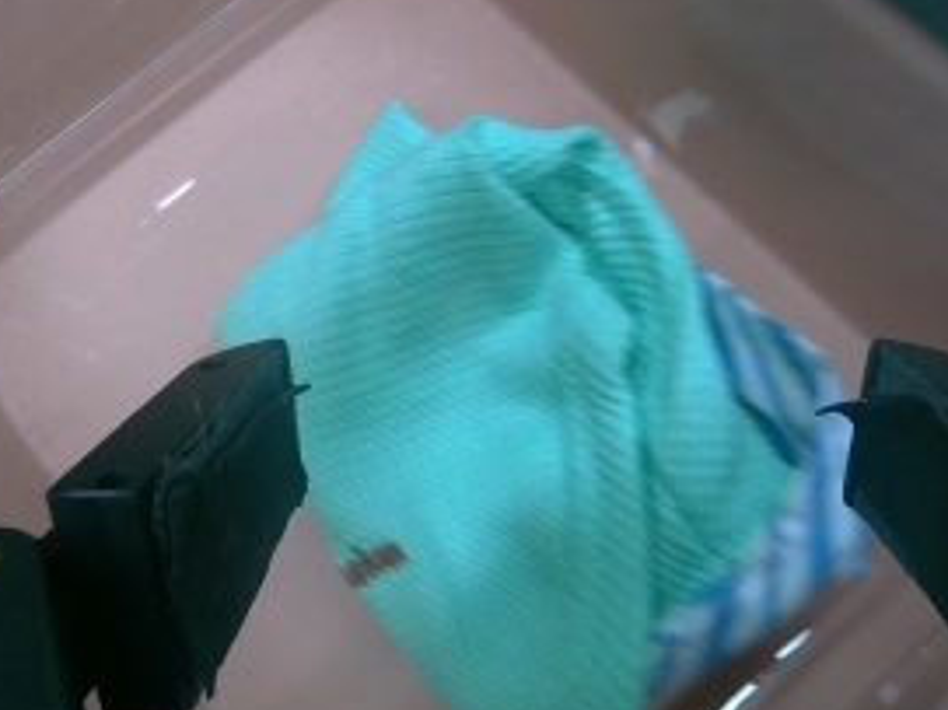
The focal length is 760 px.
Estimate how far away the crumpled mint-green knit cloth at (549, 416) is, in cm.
14.5
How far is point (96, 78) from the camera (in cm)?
20.7
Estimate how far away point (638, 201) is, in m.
0.144
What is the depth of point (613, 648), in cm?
13.1
